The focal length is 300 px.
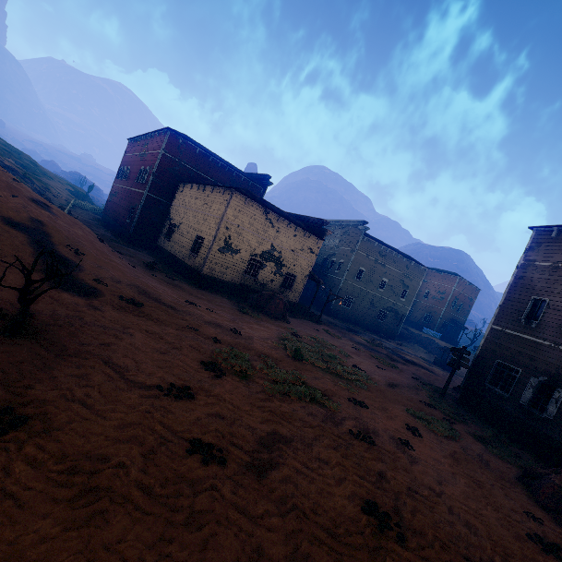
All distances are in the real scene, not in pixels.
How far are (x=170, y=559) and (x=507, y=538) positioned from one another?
7.13 metres

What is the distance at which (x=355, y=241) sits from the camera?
38.0 meters

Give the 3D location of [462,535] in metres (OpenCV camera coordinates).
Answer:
(3.51, 4.93, 5.72)

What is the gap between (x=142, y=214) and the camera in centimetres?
2739

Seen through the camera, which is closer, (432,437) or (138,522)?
(138,522)

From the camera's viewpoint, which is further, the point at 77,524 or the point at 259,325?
the point at 259,325

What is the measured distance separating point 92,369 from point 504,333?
19.4 meters

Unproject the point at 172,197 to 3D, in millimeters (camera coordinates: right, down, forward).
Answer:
(-10580, -8140, 28548)

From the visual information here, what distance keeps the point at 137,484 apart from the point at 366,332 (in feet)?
117

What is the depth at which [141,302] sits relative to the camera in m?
11.5

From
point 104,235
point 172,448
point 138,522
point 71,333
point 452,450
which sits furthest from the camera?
point 104,235

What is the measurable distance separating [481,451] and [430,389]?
24.3 ft

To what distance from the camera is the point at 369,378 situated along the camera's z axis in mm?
14895

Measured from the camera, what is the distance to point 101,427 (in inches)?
184

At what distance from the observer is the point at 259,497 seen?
4.64 metres

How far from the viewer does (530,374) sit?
14615 millimetres

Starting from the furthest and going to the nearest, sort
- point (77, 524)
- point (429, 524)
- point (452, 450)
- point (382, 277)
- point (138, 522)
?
point (382, 277) > point (452, 450) > point (429, 524) > point (138, 522) > point (77, 524)

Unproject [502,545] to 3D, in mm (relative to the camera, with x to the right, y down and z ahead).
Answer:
(4434, 5309, 5939)

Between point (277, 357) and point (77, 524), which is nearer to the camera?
point (77, 524)

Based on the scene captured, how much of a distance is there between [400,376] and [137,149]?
35.2 m

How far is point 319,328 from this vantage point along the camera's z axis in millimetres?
24409

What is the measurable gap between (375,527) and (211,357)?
6.00 m

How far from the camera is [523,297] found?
1636 cm
